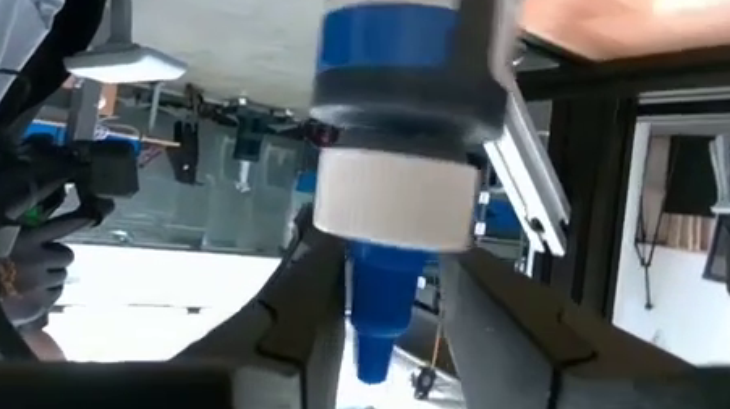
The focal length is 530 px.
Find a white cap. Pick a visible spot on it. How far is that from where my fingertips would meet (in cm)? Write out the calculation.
Where the fingertips would meet: at (397, 255), depth ≈ 10.9 cm
White cap: at (394, 196), depth ≈ 7.6 cm
Forward = object depth - fingertip depth = 7.6 - 10.9 = -3.3 cm
Right of the fingertips ≈ -0.4 cm
Down from the fingertips ≈ -1.4 cm
Straight-line distance = sqrt(forward^2 + right^2 + down^2) = sqrt((-3.3)^2 + (-0.4)^2 + (-1.4)^2) = 3.6 cm
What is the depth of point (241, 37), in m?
3.150
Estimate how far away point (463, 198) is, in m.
0.078
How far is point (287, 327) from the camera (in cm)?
6.6
